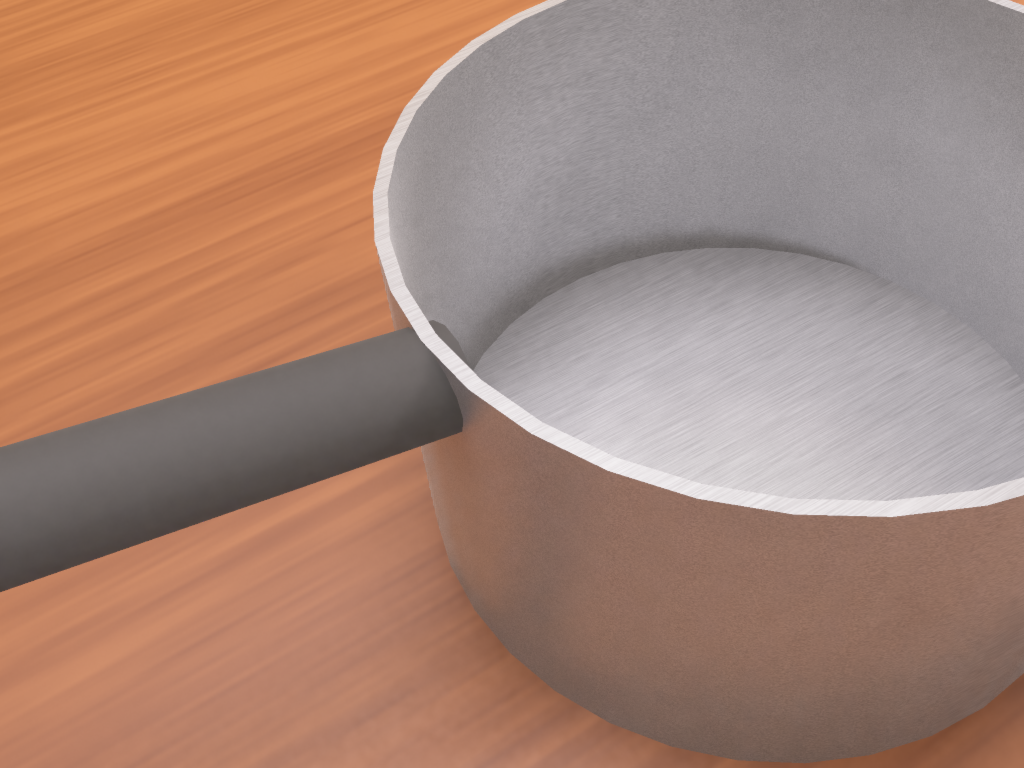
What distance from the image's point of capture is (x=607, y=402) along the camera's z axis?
31.6 cm

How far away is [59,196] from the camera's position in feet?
1.298

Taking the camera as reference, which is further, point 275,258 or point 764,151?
point 275,258

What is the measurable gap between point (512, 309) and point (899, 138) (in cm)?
11.5

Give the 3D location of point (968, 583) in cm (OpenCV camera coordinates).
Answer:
(7.8, 3.4, 19.8)

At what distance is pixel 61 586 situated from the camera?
29.0cm

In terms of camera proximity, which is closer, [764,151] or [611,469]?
[611,469]

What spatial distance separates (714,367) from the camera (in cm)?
32.2

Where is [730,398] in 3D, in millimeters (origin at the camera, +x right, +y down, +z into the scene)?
(59, 4, 314)

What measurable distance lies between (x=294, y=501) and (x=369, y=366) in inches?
4.42

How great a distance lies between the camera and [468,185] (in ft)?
0.950

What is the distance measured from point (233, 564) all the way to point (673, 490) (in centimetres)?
14.8

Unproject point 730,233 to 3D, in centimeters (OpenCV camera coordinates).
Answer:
(6.6, -4.5, 35.0)

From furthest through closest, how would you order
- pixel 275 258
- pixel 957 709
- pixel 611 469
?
pixel 275 258 → pixel 957 709 → pixel 611 469

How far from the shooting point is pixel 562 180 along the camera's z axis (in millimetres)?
319

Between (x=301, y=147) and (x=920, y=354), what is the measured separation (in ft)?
0.717

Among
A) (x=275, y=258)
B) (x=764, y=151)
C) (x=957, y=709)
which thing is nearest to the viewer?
(x=957, y=709)

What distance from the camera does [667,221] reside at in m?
0.346

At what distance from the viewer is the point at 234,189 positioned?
39.3cm

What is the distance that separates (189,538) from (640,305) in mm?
142

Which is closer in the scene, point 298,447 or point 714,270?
point 298,447

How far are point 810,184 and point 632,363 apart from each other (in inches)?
2.89

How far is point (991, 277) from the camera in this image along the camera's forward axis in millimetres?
312
